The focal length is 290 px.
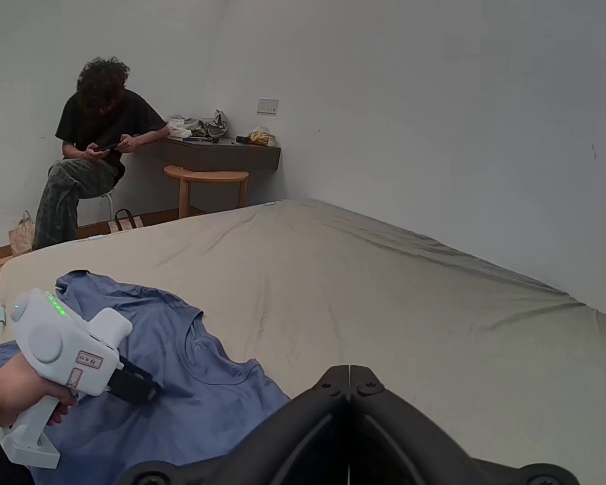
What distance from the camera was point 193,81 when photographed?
1956 millimetres

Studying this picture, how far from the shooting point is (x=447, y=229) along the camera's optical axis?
121.2cm

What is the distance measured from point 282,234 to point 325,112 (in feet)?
2.76

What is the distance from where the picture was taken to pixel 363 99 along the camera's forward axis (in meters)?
1.33

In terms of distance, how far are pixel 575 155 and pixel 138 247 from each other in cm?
165.4

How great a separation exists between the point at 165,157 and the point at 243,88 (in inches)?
30.40

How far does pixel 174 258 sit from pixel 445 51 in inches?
54.78

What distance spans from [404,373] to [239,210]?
0.96 meters

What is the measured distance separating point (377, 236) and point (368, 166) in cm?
42.3

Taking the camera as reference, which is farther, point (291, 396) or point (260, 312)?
point (260, 312)

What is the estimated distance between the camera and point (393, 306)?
2.254 ft

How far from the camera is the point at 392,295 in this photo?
0.74m

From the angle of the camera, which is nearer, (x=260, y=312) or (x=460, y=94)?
(x=260, y=312)

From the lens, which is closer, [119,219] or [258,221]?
[258,221]

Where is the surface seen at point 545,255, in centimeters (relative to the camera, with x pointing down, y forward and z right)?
(5.3, 93.8, 105.2)

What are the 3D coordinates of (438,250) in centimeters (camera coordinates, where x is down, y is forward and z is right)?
(3.4, 114.6, 58.7)

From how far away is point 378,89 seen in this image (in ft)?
4.17

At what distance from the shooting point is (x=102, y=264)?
25.90 inches

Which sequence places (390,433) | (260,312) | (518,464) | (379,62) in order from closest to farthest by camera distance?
1. (390,433)
2. (518,464)
3. (260,312)
4. (379,62)

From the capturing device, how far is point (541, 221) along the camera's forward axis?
0.93 m

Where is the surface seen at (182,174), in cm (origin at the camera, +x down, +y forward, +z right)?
(-31.0, 124.1, -56.4)

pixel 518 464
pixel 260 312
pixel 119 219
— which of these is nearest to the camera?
pixel 518 464

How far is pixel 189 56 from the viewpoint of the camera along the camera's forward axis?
183.0cm
